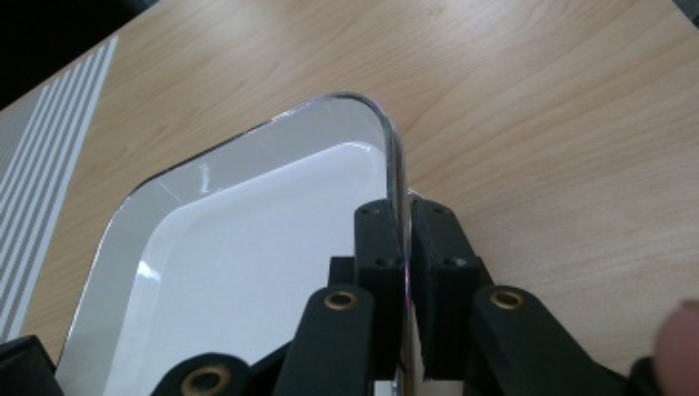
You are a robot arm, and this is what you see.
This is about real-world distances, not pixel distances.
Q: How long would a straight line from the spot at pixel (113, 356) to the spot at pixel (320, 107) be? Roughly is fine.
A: I'd say 14 cm.
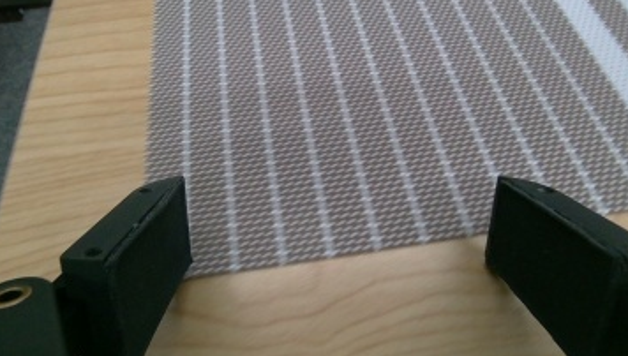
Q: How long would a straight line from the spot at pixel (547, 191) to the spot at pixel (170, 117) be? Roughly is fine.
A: I'd say 11 cm.
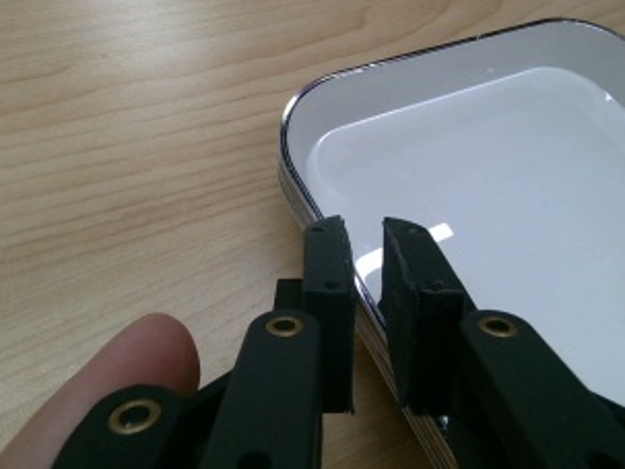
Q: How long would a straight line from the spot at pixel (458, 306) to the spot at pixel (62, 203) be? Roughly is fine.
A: I'd say 13 cm.
